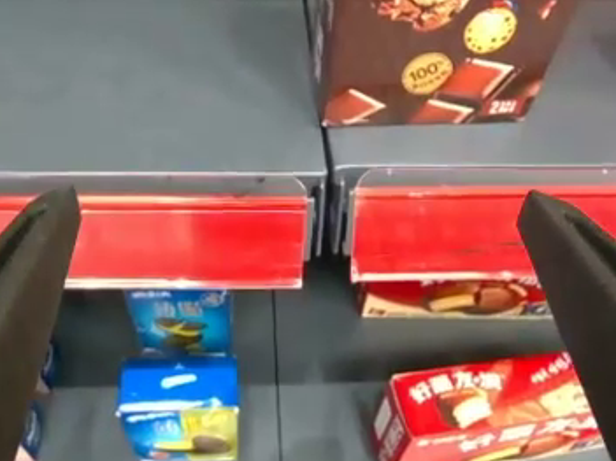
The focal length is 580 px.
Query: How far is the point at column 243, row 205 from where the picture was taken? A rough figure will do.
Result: Approximately 9 in.
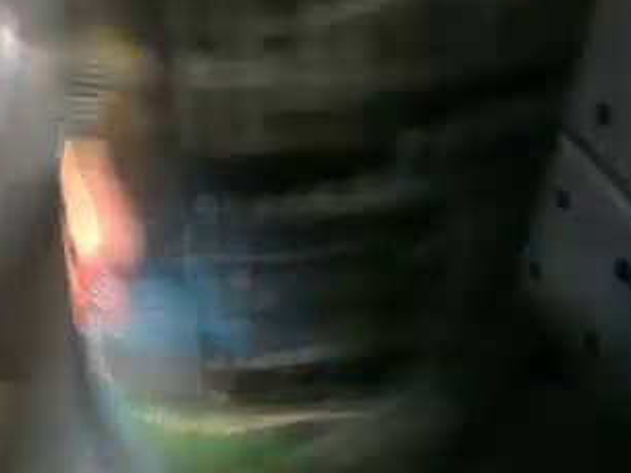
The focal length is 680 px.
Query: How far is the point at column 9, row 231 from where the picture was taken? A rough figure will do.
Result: Approximately 9 in.
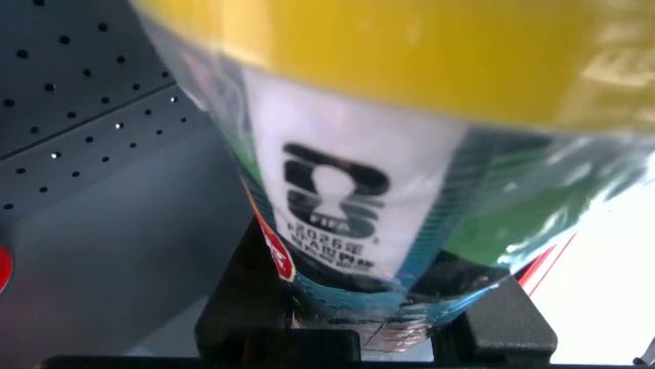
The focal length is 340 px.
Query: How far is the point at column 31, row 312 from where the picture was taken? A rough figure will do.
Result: Approximately 9 in.
